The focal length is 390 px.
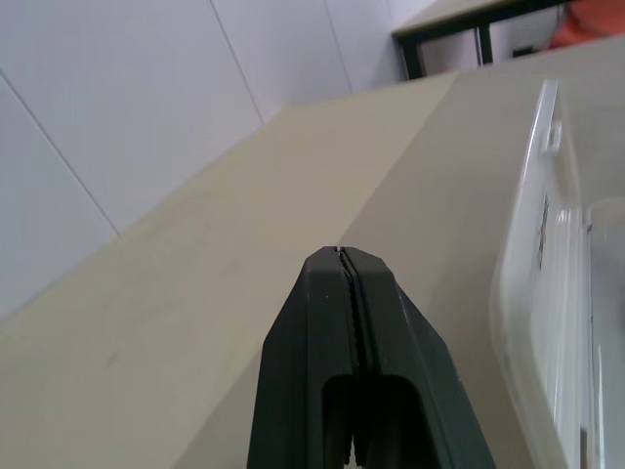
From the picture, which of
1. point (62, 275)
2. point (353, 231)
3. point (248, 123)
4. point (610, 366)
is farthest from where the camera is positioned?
point (248, 123)

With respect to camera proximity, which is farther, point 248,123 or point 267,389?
point 248,123

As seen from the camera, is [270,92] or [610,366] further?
[270,92]

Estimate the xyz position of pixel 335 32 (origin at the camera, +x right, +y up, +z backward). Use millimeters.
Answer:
(57, 493, -924)

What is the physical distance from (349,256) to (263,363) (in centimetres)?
3.1

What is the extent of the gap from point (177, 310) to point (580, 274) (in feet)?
1.06

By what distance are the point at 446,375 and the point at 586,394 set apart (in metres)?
0.14

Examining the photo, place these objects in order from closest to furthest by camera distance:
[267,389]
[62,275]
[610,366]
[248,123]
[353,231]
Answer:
[267,389]
[610,366]
[353,231]
[62,275]
[248,123]

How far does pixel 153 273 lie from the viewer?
455 mm

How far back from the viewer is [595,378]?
0.16 m

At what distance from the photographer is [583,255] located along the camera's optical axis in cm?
21.4

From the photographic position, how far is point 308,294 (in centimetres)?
6.9

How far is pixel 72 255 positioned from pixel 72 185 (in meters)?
0.10

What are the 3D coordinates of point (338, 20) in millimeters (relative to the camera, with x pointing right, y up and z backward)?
(64, 525, -925)

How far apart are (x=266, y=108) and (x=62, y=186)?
42.3cm

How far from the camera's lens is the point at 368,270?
0.08 metres

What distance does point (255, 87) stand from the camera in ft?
2.58

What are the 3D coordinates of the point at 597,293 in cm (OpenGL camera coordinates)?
(14.5, -2.9, -19.3)

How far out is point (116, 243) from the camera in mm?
588

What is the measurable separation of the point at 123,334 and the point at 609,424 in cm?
36.7

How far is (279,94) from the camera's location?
82.9cm

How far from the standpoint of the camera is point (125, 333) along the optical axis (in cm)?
36.5

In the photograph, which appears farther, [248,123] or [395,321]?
[248,123]
